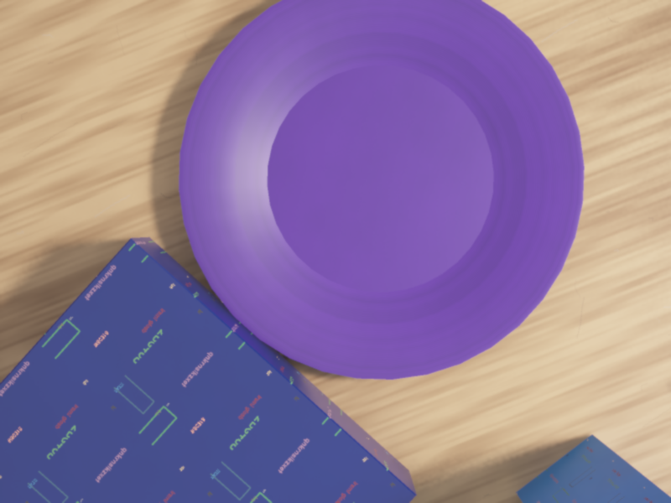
The distance from the camera to pixel (304, 411) is 0.527 meters.
Pixel (517, 452) is at a depth of 0.583 meters.
The distance from the camera to pixel (507, 218) comes out to 0.572 meters.
The estimated depth of the plate at (382, 182) from the camera is 0.575 meters.
Pixel (560, 49) sits 0.577 meters from the camera.
The distance between the lens and pixel (638, 456) is 0.583 meters.
